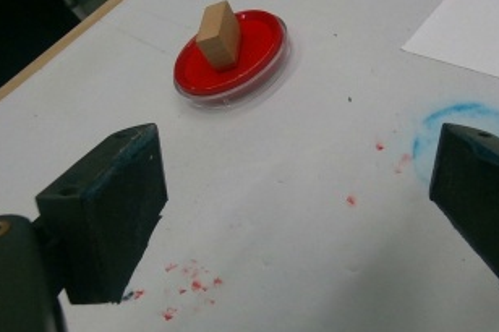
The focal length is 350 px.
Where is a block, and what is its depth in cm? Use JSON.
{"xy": [217, 34], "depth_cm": 19.3}
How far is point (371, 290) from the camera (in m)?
0.127
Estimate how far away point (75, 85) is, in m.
0.311
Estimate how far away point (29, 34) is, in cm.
145.3
